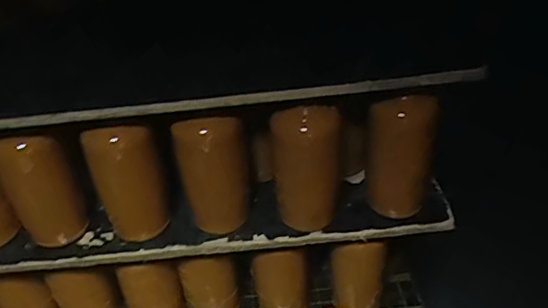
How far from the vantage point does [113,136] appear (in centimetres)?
58.3

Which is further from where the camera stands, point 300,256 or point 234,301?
point 234,301

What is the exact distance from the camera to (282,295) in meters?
0.768

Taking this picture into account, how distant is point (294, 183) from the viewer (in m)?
0.631

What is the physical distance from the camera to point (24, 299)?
2.509ft

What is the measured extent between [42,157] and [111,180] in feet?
0.266

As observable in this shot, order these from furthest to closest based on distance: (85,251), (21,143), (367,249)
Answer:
(367,249)
(85,251)
(21,143)

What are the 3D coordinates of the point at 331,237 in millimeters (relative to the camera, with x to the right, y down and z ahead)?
(72, 104, 651)

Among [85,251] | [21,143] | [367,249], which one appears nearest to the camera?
[21,143]

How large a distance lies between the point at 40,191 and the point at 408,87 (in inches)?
17.55

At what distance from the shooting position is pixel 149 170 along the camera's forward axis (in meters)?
0.618

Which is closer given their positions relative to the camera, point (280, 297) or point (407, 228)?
point (407, 228)

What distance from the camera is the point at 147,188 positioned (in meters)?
0.632

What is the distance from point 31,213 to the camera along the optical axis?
2.075ft

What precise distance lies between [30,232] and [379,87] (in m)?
0.466

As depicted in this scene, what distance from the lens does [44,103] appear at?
809mm

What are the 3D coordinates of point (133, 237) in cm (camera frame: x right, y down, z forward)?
(-17.8, 10.6, 65.6)

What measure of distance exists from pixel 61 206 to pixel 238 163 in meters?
0.229

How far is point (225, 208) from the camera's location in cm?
67.9

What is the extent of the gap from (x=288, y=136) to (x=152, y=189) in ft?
0.598

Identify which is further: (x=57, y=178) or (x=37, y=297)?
(x=37, y=297)

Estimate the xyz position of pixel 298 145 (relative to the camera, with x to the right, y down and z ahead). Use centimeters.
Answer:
(2.8, -1.0, 59.4)

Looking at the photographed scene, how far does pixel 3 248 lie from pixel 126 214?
0.173 m
